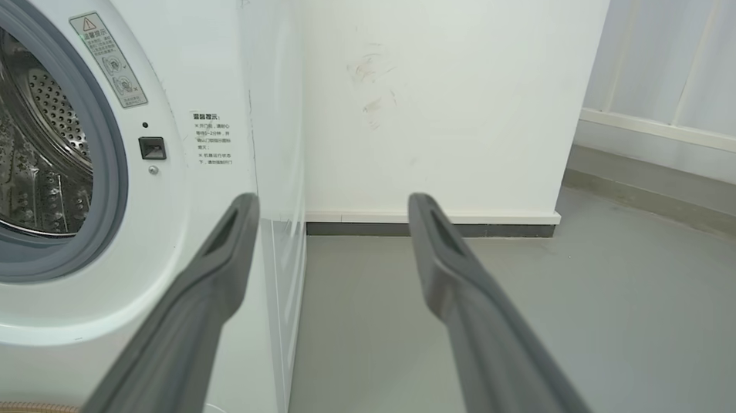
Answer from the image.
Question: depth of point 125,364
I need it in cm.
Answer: Approximately 6.3 centimeters.

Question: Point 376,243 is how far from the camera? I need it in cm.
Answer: 108.6 centimeters from the camera.

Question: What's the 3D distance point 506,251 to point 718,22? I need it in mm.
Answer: They're about 1041 millimeters apart.

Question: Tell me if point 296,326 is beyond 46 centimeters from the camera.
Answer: Yep.

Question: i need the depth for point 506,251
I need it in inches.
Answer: I'd say 43.2 inches.

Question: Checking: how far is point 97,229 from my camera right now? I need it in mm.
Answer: Estimated at 377 millimeters.

